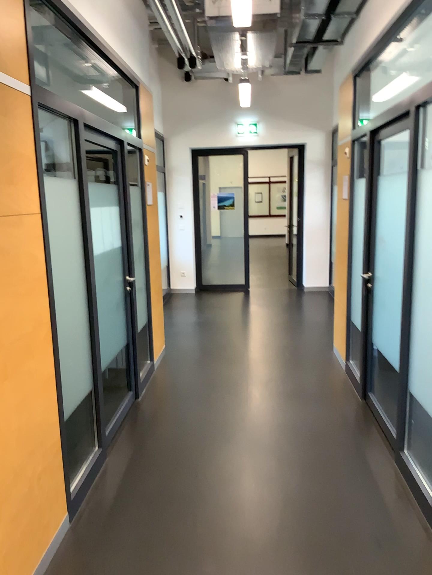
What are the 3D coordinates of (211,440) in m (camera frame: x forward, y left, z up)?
(3.24, 0.02, -1.08)

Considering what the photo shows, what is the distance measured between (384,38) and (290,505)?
9.11ft

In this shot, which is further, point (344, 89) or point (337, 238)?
point (337, 238)

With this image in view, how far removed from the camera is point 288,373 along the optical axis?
442cm

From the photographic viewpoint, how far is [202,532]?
7.70 feet

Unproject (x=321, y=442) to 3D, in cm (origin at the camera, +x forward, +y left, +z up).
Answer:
(317, -70, -107)

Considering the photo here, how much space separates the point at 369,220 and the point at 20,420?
2.67 metres

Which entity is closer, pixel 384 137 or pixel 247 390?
pixel 384 137

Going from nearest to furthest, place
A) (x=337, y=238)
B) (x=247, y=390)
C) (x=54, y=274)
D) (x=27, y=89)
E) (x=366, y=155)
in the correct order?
(x=27, y=89) → (x=54, y=274) → (x=366, y=155) → (x=247, y=390) → (x=337, y=238)

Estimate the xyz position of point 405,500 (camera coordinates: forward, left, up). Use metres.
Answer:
(2.54, -1.01, -1.17)

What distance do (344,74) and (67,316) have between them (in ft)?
10.4

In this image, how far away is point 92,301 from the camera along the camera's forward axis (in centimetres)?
285

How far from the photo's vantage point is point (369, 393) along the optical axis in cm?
368

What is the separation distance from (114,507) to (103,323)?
1291 millimetres

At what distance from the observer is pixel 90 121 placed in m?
2.92

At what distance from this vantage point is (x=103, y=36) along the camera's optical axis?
318cm

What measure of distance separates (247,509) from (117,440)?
3.77 feet

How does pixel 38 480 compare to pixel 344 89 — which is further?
pixel 344 89

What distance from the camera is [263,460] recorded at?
297 centimetres

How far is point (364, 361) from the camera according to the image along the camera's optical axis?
3738 mm

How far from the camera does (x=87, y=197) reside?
3.18 metres

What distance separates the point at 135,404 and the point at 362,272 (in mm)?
2074

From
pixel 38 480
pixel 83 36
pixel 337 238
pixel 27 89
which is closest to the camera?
pixel 27 89
